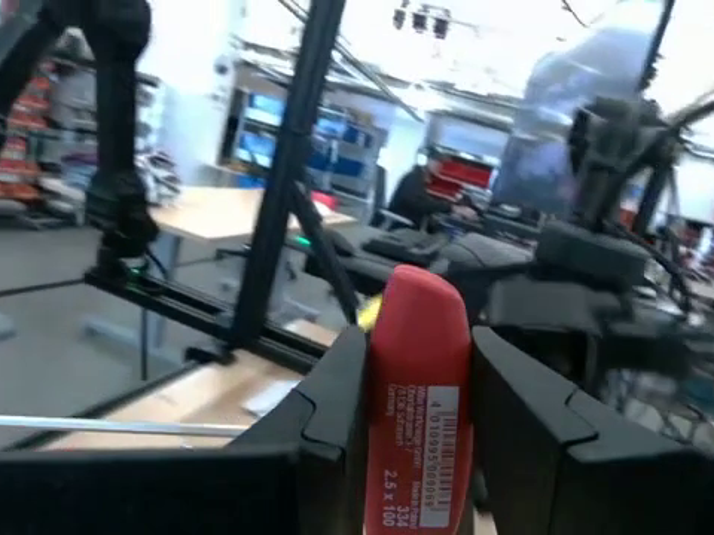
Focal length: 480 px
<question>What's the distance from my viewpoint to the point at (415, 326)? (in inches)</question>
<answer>Approximately 3.6 in</answer>
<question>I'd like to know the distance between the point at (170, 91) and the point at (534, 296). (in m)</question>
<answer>Approximately 4.268 m</answer>
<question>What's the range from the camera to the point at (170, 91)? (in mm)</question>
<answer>Approximately 3921 mm</answer>
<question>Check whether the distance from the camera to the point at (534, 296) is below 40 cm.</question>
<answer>Yes</answer>
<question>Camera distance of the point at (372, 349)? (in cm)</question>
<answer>Approximately 9.4 cm</answer>
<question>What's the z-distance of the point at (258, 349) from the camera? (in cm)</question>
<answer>Approximately 66.5 cm</answer>
